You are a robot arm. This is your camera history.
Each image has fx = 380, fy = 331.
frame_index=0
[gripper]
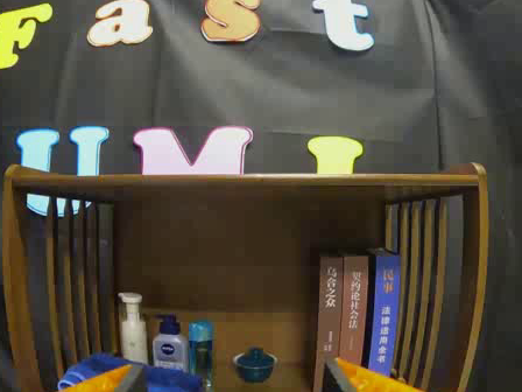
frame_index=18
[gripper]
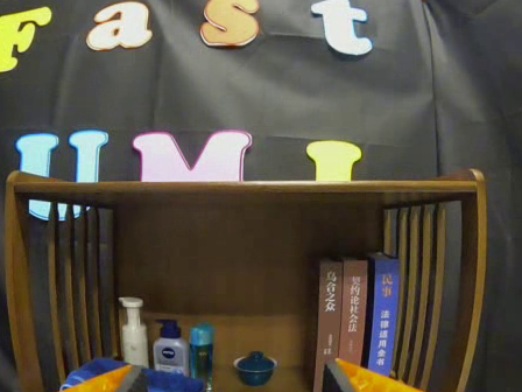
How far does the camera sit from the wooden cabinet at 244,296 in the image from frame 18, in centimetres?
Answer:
~72.6 centimeters
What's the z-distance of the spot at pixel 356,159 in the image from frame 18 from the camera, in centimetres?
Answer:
~110.6 centimeters
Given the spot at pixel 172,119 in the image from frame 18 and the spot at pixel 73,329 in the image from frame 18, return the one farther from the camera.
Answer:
the spot at pixel 172,119 in the image from frame 18
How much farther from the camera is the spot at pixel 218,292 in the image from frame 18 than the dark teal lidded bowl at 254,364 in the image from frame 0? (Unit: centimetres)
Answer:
13.7 centimeters
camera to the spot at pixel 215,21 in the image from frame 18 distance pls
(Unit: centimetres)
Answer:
~119.3 centimeters
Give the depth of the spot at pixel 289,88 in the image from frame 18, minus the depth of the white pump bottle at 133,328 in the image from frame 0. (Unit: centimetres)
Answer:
55.7 centimeters
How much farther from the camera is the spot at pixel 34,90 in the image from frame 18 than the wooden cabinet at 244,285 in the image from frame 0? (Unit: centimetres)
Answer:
36.8 centimeters
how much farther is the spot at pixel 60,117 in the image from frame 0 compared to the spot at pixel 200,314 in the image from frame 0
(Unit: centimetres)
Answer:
~36.3 centimeters
